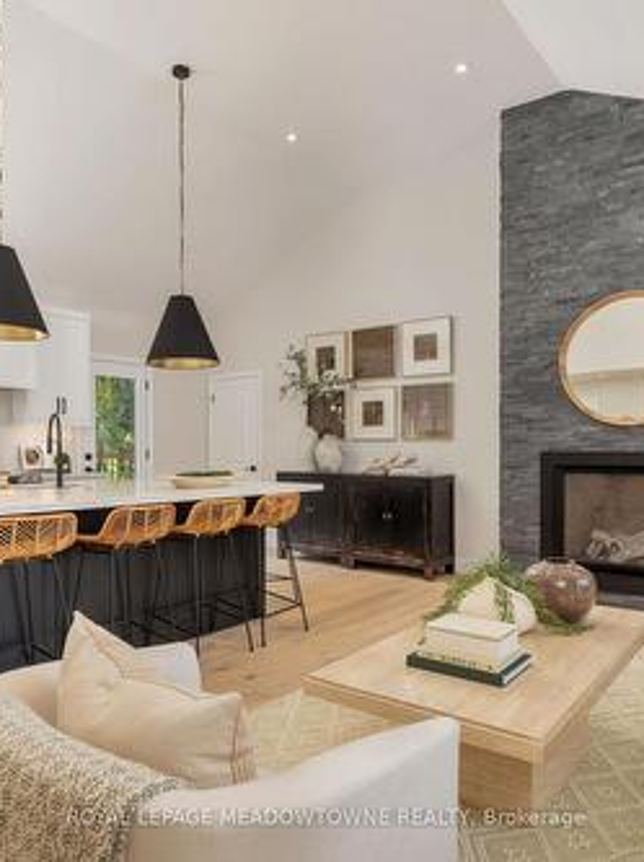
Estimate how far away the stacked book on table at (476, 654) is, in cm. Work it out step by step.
Edges: (420, 638), (530, 662)
Actual size ≈ 35.7 cm
Size in pixels = √((530 - 420)² + (662 - 638)²) = 113 px
Focal length ≈ 670 px
Depth = focal length × actual size / size in pixels = 670 × 35.7 / 113 = 211.7 cm
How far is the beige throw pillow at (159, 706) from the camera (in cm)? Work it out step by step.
Edges: (60, 667), (251, 766)
Actual size ≈ 35.2 cm
Size in pixels = √((251 - 60)² + (766 - 667)²) = 215 px
Depth = focal length × actual size / size in pixels = 670 × 35.2 / 215 = 109.7 cm
